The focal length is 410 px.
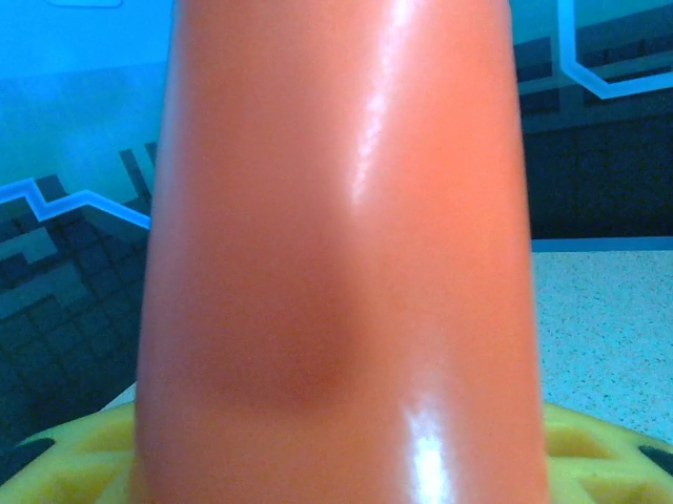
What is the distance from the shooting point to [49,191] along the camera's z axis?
486mm

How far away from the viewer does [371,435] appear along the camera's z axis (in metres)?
0.043

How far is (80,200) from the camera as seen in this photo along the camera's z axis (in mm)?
516

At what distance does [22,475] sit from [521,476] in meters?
0.063

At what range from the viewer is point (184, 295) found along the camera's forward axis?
0.048 metres

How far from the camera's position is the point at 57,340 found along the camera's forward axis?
1.600ft

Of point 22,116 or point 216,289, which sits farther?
point 22,116

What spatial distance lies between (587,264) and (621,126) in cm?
19.2

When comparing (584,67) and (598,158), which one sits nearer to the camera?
(584,67)

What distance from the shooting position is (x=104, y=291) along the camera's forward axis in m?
0.537

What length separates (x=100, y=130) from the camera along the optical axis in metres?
0.537

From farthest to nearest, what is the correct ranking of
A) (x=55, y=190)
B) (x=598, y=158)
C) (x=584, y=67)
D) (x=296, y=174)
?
(x=598, y=158)
(x=584, y=67)
(x=55, y=190)
(x=296, y=174)

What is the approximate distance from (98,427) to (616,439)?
81 mm

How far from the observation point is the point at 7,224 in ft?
1.479

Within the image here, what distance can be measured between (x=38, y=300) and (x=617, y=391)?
60.9 centimetres

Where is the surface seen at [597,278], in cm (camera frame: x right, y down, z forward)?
(33.1, 3.5, 51.4)

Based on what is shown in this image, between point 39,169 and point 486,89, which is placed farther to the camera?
point 39,169

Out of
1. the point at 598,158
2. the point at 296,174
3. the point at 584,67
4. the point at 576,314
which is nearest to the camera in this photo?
the point at 296,174

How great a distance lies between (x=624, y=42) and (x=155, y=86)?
0.639 metres

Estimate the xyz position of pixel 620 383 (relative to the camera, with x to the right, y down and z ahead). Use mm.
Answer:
(253, 118, 361)

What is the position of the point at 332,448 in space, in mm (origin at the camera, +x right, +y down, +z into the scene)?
(0, 21, 43)

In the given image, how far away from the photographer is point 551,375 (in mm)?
389
